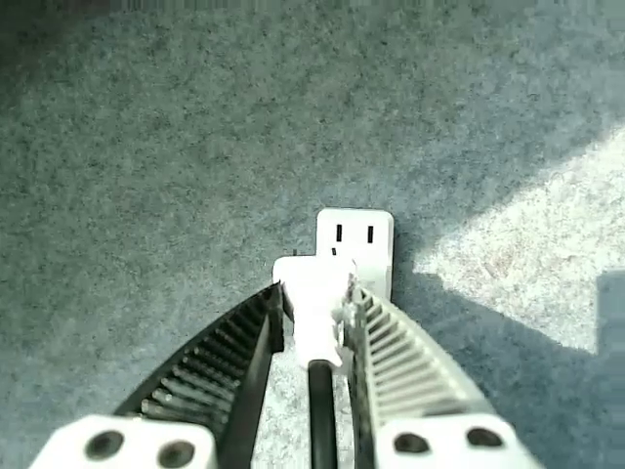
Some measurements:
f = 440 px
Calculate the distance from the white outlet block at [354, 237] to the white two-prong plug at [312, 311]. [metres] -> 0.051 m
What's the depth of the white two-prong plug at [312, 311] in this frame? [metres] -> 0.126 m
From this vantage point, how far off is the white outlet block at [354, 237]? [metres] -> 0.170 m
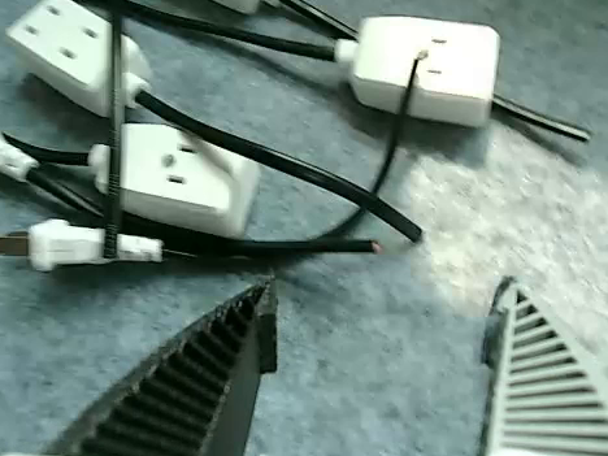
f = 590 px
Calculate the distance from the surface at [392, 321] to the loose plug at [74, 244]. [metres] -> 0.104 m
What's the depth of the surface at [476, 285] in this frame? [metres] -> 0.195 m
From this vantage point, how far off is the loose plug at [74, 244]? [metres] -> 0.184 m
